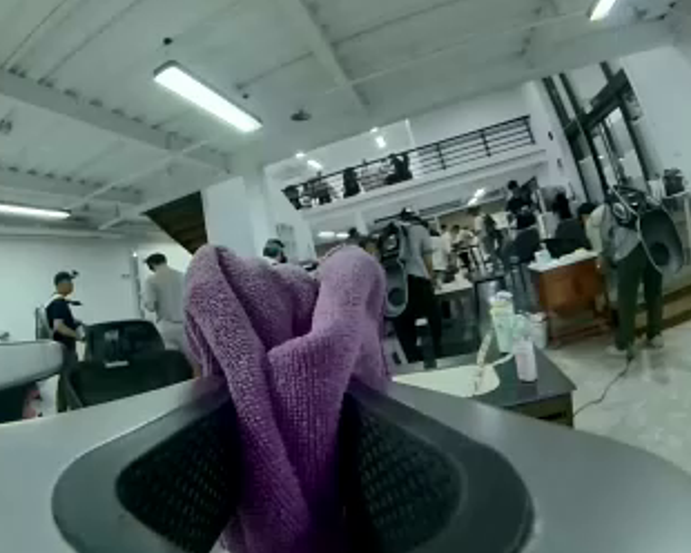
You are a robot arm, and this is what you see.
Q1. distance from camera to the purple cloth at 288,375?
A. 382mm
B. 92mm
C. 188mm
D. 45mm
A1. B

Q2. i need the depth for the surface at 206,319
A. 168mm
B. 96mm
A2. B

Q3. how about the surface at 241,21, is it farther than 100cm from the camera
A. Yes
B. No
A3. A

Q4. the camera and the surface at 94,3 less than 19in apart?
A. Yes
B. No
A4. B

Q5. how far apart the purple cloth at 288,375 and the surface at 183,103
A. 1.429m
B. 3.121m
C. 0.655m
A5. B

